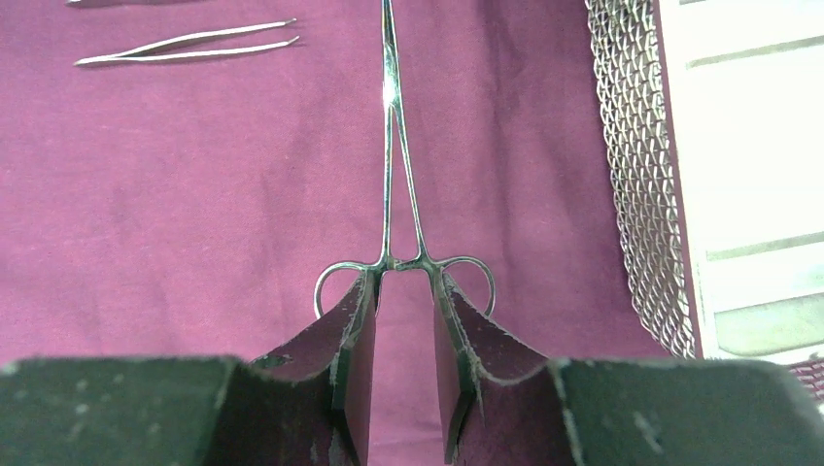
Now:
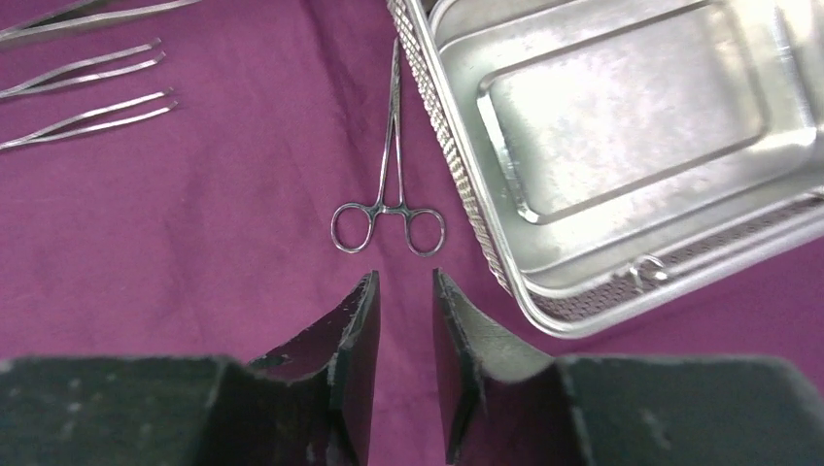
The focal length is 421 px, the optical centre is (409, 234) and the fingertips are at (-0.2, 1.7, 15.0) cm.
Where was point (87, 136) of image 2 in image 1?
[189, 62]
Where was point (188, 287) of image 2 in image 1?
[276, 260]
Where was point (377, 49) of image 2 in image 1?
[549, 8]
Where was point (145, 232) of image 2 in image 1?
[238, 188]
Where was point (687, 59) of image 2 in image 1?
out of view
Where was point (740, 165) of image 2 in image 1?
out of view
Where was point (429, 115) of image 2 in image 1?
[603, 103]
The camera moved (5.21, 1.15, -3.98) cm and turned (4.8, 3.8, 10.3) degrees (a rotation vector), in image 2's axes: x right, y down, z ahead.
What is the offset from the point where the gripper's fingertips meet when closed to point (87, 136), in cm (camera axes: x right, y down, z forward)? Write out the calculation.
In image 1: (189, 62)
Lens distortion: small
Corrected for the turn = (189, 62) rotated by (-4.8, -3.8, -10.3) degrees = (134, 140)
Shift in x = 134 − 87 = 47 px
Pixels from centre = 134 − 409 = -275 px
Depth = (focal length × move right − pixels from centre × move ahead) / shift = (421 × 5.21 − (-275) × (-3.98)) / 47 = (2193.41 − 1094.5) / 47 = 1098.91 / 47 = 23.4 cm
Right of the camera ≈ -18.1 cm
Down from the camera ≈ -5.5 cm
From the fingertips = (right, down, depth) − fingertips = (-18.1, -5.5, 23.4) − (-0.2, 1.7, 15.0) = (-17.9, -7.2, 8.4) cm
Is that point where the fingertips would close? no
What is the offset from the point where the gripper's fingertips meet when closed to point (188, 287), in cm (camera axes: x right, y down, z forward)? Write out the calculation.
In image 1: (276, 260)
Lens distortion: small
Corrected for the turn = (276, 260) rotated by (-4.8, -3.8, -10.3) degrees = (253, 323)
Shift in x = 253 − 188 = 65 px
Pixels from centre = 253 − 409 = -156 px
Depth = (focal length × move right − pixels from centre × move ahead) / shift = (421 × 5.21 − (-156) × (-3.98)) / 65 = (2193.41 − 620.88) / 65 = 1572.53 / 65 = 24.2 cm
Right of the camera = (x − centre x) × depth / focal length = (188 − 409) × 24.2 / 421 = -12.7 cm
Down from the camera = (y − centre y) × depth / focal length = (287 − 234) × 24.2 / 421 = 3.0 cm
From the fingertips = (right, down, depth) − fingertips = (-12.7, 3.0, 24.2) − (-0.2, 1.7, 15.0) = (-12.5, 1.3, 9.2) cm
Is that point where the fingertips would close? no
